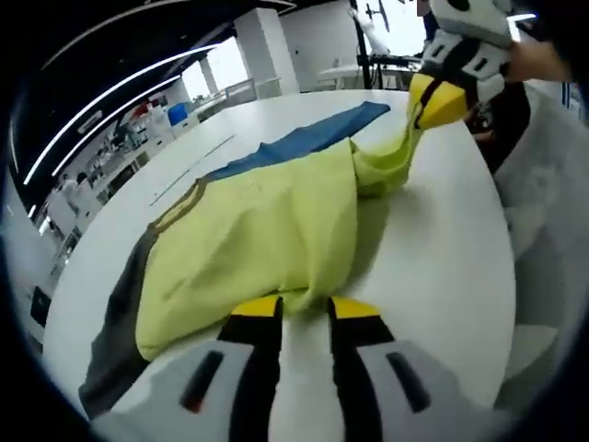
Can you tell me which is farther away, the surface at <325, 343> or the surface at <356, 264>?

The surface at <356, 264>.

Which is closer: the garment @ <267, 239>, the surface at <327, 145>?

The garment @ <267, 239>.

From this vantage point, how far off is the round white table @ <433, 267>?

~12.8 cm.

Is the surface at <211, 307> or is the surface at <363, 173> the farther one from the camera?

The surface at <363, 173>.

